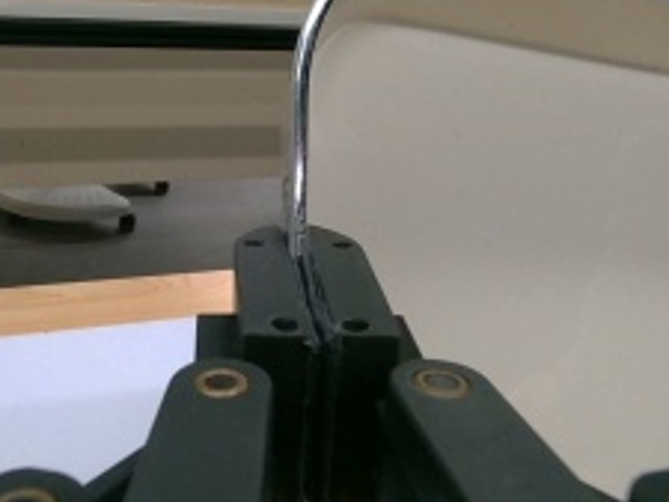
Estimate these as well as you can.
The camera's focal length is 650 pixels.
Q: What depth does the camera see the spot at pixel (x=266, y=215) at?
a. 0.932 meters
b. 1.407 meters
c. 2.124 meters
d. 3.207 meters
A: c
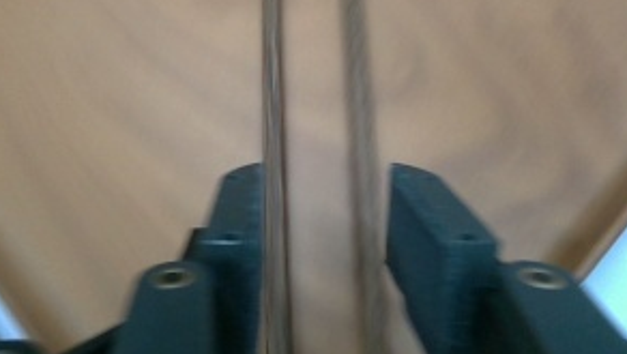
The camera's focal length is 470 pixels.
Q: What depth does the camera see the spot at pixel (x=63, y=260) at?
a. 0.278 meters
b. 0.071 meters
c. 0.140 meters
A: c
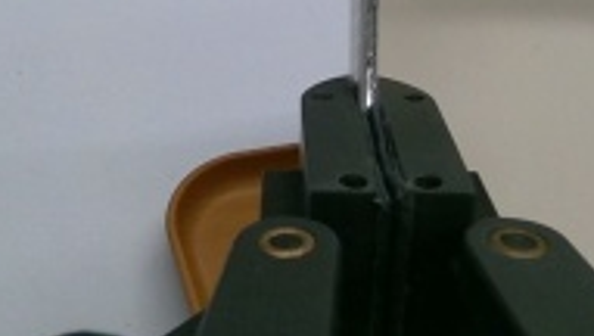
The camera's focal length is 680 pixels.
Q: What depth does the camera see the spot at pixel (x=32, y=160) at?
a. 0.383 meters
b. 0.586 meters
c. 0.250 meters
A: c
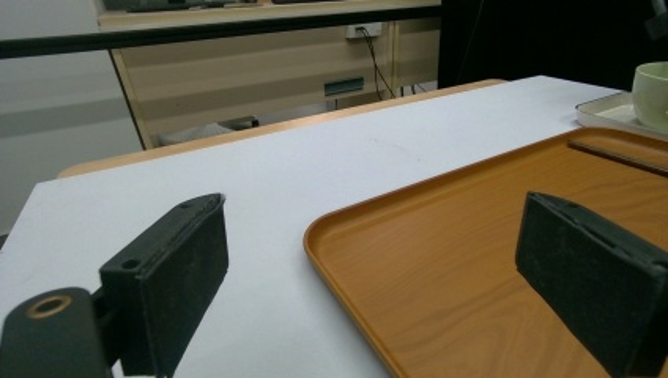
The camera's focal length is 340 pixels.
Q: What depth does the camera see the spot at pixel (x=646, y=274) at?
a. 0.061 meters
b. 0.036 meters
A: a
